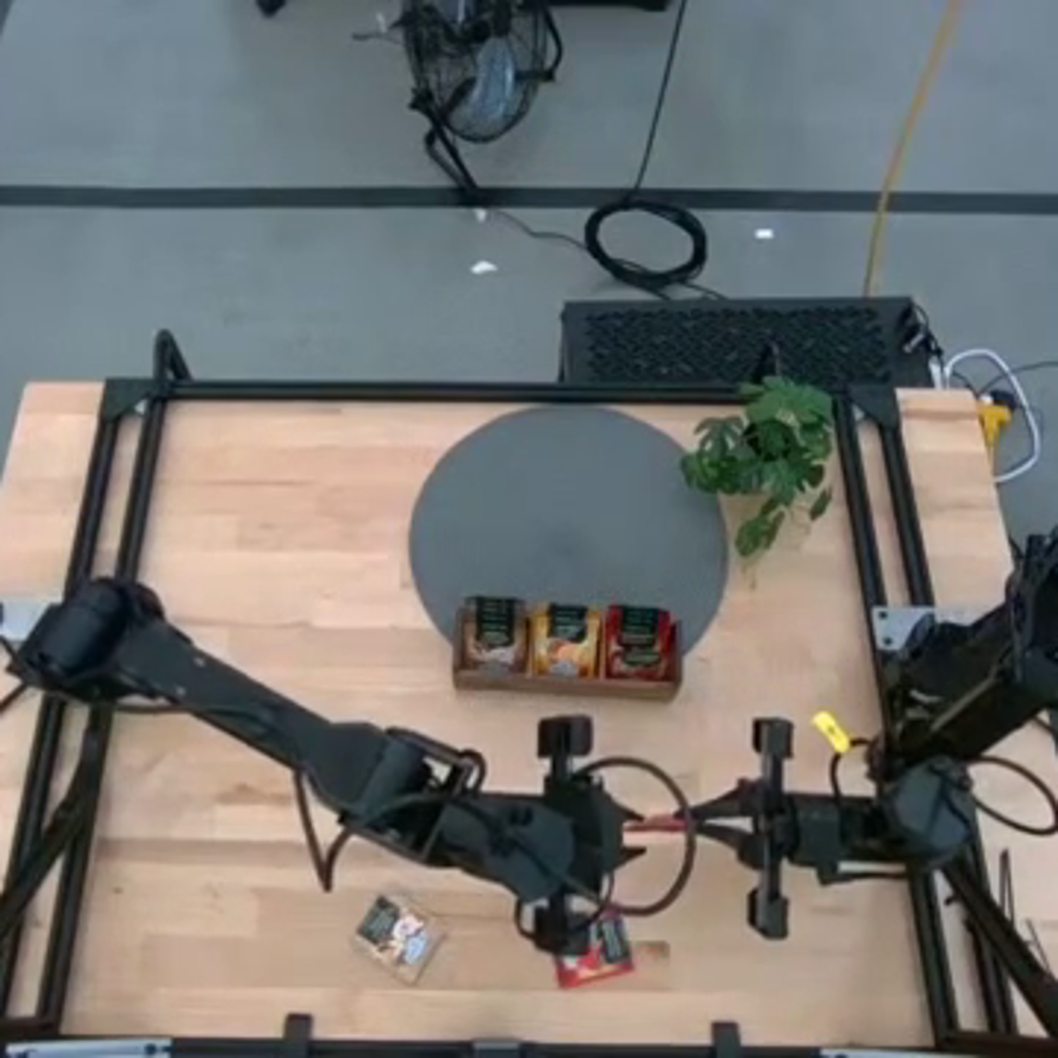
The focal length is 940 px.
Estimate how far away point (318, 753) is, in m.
0.649
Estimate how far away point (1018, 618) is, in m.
0.700
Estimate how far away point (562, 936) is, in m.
0.695
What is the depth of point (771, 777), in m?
0.801
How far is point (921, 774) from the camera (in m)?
0.726
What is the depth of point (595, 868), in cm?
65.3
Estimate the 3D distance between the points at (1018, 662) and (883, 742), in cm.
17.1
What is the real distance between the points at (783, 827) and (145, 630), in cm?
54.0
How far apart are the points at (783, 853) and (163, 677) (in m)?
0.519
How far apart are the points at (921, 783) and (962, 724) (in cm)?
6.3
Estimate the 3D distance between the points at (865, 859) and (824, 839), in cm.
8.9
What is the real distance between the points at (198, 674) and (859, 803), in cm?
55.0
